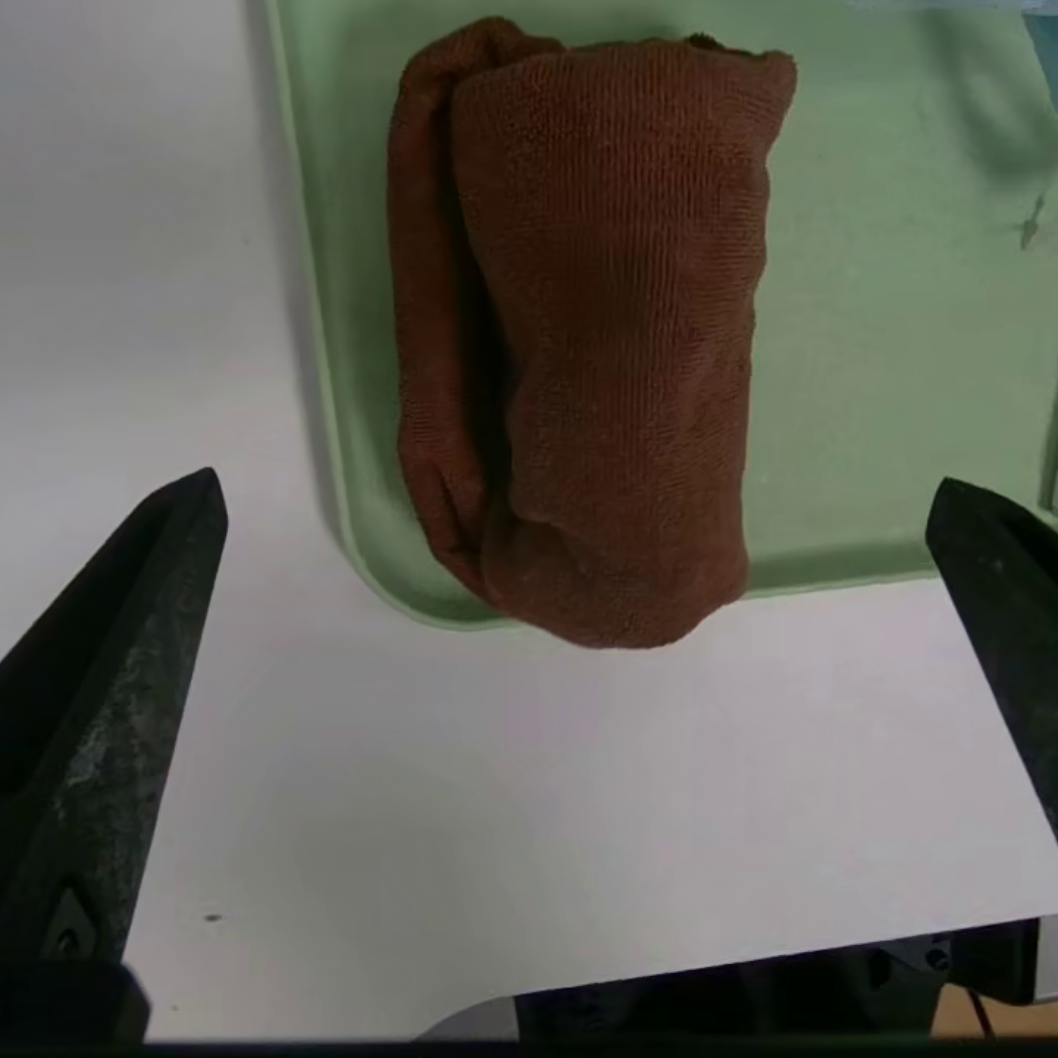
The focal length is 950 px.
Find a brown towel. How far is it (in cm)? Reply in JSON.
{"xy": [579, 188], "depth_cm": 17.5}
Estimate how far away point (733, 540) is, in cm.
21.9
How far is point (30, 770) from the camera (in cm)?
7.8
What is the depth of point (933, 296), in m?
0.256
